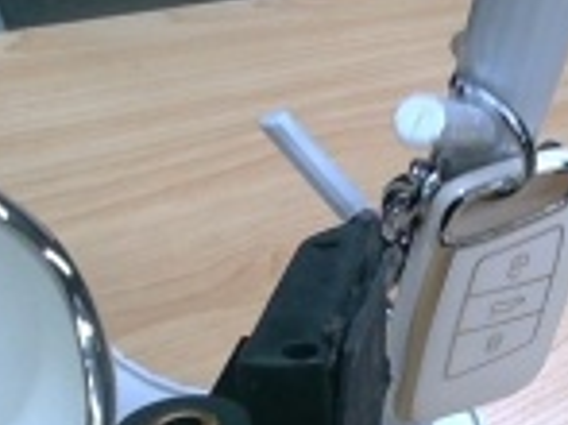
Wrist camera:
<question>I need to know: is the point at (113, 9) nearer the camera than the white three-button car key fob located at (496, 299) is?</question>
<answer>No.</answer>
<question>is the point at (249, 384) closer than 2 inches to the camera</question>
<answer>No.</answer>
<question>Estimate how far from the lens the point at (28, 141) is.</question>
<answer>14.1 inches.</answer>
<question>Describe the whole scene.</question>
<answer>A pale key fob with a metal ring and chain hangs from a peg on a light grey post at the right. A dark block is at the bottom centre, and a pale round object with a shiny metal rim is partly visible at the left. Behind them is a light wood-grain surface.</answer>
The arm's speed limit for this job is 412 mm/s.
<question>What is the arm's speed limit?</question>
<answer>412 mm/s</answer>
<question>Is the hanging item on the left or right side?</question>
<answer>It is on the right side.</answer>
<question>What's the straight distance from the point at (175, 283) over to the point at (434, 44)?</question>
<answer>8.1 inches.</answer>
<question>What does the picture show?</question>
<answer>A pale car key fob hangs by a metal ring from a light grey stand, with a dark block beside it and a wood-grain surface behind.</answer>
